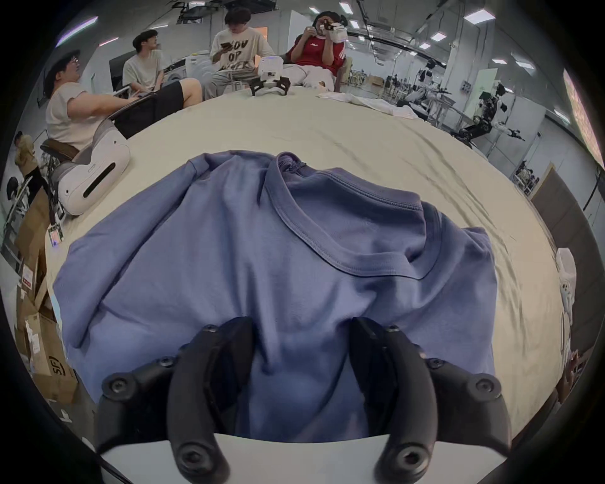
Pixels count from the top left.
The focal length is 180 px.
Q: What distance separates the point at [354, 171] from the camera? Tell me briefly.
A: Roughly 20.9 cm from the viewpoint.
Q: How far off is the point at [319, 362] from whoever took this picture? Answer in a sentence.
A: I'd say 9.2 cm.
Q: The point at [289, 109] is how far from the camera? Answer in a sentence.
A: The depth is 36.5 cm.
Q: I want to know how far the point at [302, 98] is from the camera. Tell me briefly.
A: 47.1 cm from the camera.
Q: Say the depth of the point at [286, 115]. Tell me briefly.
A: Approximately 33.3 cm.
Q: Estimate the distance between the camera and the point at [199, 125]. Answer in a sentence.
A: The camera is 29.6 cm from the point at [199, 125].
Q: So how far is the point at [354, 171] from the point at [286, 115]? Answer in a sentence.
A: I get 25.2 cm.
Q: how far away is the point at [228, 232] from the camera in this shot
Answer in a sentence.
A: The depth is 13.1 cm.
